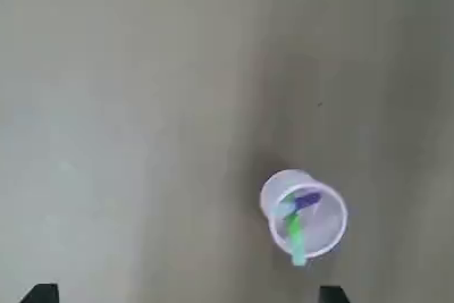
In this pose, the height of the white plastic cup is 9.3 centimetres.
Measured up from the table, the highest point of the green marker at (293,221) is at 11.0 centimetres.
